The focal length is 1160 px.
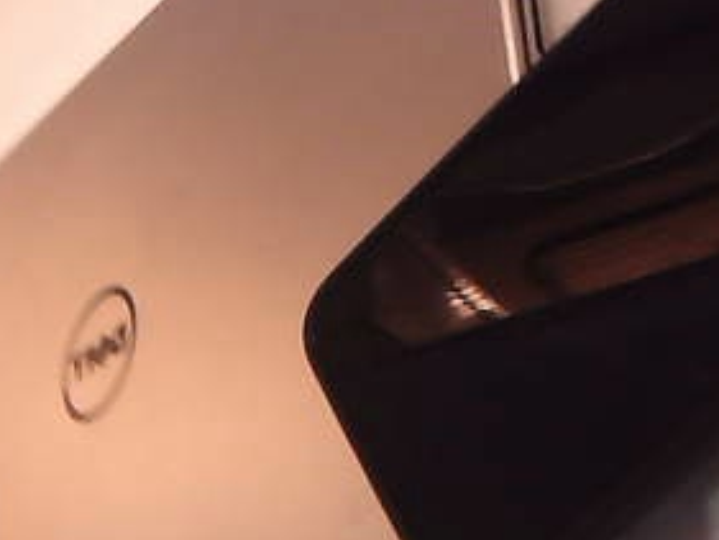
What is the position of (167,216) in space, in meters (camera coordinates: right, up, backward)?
(-0.054, 0.015, -0.329)

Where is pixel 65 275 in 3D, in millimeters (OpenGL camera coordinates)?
(-92, -2, -368)

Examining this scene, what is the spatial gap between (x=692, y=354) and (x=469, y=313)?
0.044 metres

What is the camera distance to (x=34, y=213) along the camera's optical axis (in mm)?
401

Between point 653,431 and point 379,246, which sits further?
point 379,246

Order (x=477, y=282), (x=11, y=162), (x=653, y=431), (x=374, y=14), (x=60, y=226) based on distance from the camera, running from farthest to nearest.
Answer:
(x=11, y=162)
(x=60, y=226)
(x=374, y=14)
(x=477, y=282)
(x=653, y=431)

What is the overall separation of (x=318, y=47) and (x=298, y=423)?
9.9 cm

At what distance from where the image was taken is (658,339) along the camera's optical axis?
7.23 inches

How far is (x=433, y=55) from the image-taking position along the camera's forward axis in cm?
25.8

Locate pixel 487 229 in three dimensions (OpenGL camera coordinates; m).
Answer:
(0.024, 0.008, -0.214)

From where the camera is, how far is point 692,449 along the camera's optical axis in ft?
0.576

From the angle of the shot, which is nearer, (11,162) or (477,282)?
(477,282)

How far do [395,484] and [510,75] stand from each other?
0.286 feet

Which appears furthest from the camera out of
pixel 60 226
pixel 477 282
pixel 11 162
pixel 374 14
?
pixel 11 162

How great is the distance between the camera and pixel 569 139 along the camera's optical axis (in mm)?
210

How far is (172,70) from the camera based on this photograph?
0.355m

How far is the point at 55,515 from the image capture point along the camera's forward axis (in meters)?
0.327

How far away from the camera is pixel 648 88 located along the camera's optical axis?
0.667 feet

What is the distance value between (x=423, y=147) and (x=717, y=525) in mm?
101

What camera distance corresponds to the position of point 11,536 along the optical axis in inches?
13.58

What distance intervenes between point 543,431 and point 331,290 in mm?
61

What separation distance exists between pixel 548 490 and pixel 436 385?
0.104 feet
